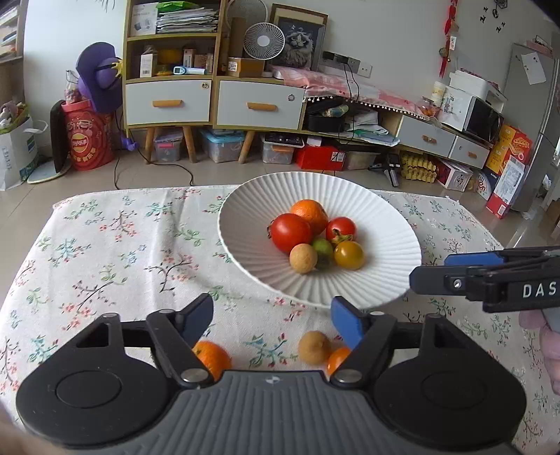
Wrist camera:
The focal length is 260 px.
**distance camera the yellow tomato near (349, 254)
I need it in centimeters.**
23.9 cm.

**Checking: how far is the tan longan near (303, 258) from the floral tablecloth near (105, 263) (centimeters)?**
20.0 cm.

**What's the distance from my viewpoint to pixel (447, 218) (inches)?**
16.0 in.

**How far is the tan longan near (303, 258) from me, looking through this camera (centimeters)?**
22.5 cm.

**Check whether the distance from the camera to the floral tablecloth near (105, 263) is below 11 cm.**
No.

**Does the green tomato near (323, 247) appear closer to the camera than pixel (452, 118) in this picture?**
Yes.

